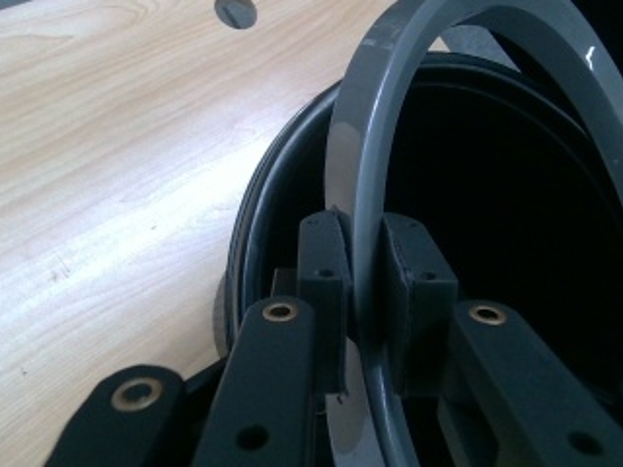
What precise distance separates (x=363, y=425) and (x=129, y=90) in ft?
1.392

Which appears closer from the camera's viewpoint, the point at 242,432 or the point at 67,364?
the point at 242,432

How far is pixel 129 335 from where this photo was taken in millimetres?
377

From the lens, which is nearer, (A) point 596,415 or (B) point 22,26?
(A) point 596,415

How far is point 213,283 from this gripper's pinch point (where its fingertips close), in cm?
32.2

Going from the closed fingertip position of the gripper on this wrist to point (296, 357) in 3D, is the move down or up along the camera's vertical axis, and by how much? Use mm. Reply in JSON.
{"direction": "down", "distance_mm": 16}

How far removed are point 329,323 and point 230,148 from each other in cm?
39.0

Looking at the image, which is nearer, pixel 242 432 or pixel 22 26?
pixel 242 432

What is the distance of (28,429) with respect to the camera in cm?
33.9

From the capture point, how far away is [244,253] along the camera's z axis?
0.145 meters

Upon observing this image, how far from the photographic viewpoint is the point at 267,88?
1.563ft

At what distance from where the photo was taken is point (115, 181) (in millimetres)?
401

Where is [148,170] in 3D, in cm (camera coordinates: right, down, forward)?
(-15.8, -6.1, 41.3)

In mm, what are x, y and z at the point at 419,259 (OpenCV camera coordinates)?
(21, 5, 83)

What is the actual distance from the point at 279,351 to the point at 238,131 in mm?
417

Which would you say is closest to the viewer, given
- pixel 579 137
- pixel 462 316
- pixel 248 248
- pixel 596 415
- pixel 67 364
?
pixel 596 415

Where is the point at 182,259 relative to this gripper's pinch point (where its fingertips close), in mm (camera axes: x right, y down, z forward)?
(-136, 23, 294)

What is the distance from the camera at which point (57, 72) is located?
0.404 m

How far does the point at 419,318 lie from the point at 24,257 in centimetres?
38.9

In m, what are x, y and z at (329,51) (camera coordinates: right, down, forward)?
(0.023, -0.223, 0.516)

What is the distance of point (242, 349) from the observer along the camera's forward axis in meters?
0.064

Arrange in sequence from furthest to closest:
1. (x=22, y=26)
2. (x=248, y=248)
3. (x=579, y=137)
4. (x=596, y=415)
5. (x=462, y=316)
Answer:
(x=22, y=26)
(x=579, y=137)
(x=248, y=248)
(x=462, y=316)
(x=596, y=415)

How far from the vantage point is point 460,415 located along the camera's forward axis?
0.071 metres

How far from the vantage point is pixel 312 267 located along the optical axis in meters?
0.084

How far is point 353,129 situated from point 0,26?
444mm

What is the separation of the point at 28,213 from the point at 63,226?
0.030 metres

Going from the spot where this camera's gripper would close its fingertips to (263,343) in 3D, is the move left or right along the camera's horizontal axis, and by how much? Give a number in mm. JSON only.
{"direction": "left", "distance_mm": 20}
